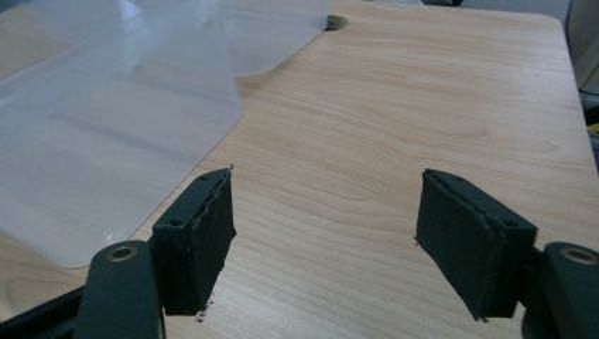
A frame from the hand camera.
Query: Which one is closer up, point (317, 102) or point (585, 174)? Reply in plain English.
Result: Point (585, 174) is the nearer one.
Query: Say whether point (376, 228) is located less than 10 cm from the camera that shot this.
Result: No.
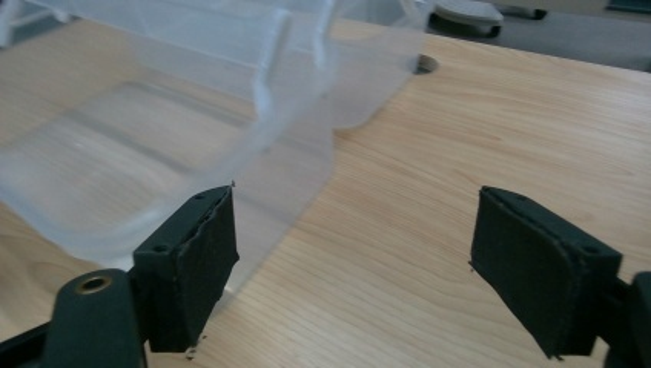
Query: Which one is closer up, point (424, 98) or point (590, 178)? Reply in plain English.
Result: Point (590, 178) is the nearer one.
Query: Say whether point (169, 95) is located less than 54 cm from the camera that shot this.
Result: Yes.
